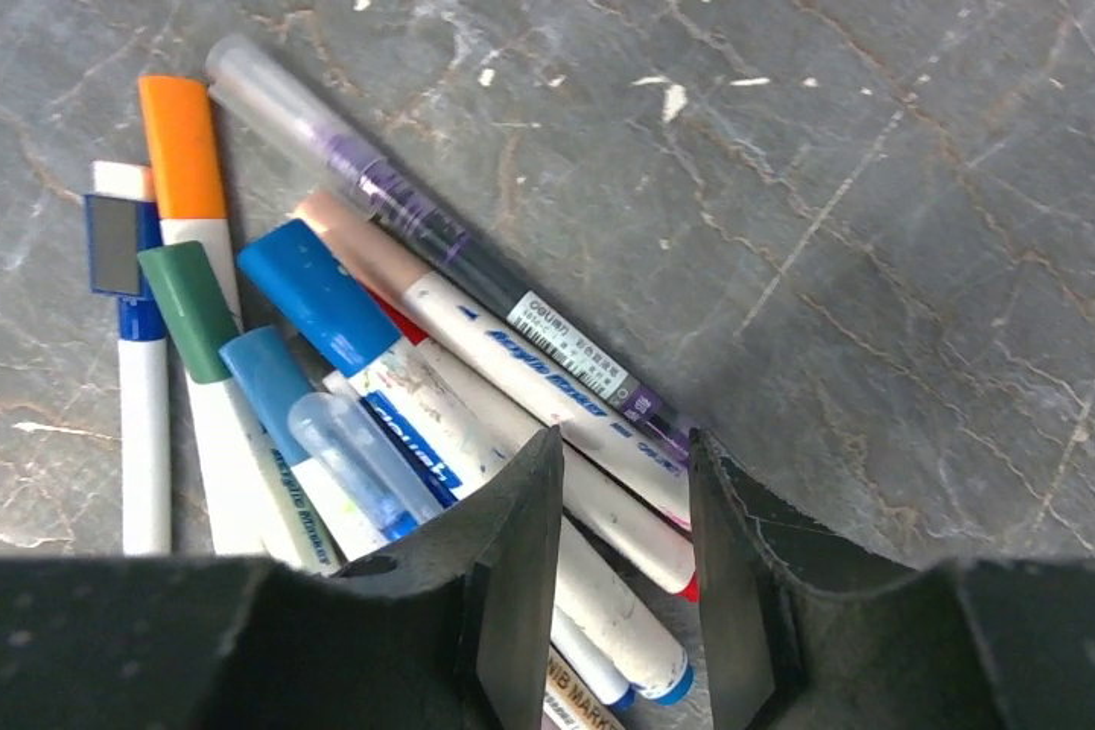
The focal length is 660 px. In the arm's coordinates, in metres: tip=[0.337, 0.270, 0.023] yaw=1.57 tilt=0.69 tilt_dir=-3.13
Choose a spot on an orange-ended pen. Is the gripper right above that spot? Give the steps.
Orange-ended pen: pixel (177, 122)
Going straight down, the gripper lands at: (625, 437)
Error right in the image ≈ -0.097 m
Error up in the image ≈ 0.070 m
Image right, in the arm's axes = (cos(yaw), sin(yaw)) = (cos(1.57), sin(1.57)) = (0.001, 1.000)
Image up, in the arm's axes = (-sin(yaw), cos(yaw)) = (-1.000, 0.001)
Move = error right × image right + error up × image up = -0.097 × (0.001, 1.000) + 0.070 × (-1.000, 0.001) = (-0.070, -0.097) m
New position = tip + move = (0.337, 0.270) + (-0.070, -0.097) = (0.267, 0.173) m
Length of the move = √((-0.070)² + (-0.097)²) = 0.120 m
Lined up (within 0.02 m)? 0.120 ≥ 0.02, so no
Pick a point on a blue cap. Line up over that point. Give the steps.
Blue cap: pixel (288, 262)
Going straight down, the gripper lands at: (625, 437)
Error right in the image ≈ -0.065 m
Error up in the image ≈ 0.040 m
Image right, in the arm's axes = (cos(yaw), sin(yaw)) = (cos(1.57), sin(1.57)) = (0.001, 1.000)
Image up, in the arm's axes = (-sin(yaw), cos(yaw)) = (-1.000, 0.001)
Move = error right × image right + error up × image up = -0.065 × (0.001, 1.000) + 0.040 × (-1.000, 0.001) = (-0.040, -0.065) m
New position = tip + move = (0.337, 0.270) + (-0.040, -0.065) = (0.297, 0.205) m
Length of the move = √((-0.040)² + (-0.065)²) = 0.076 m
Lined up to begin with (within 0.02 m)? 0.076 ≥ 0.02, so no
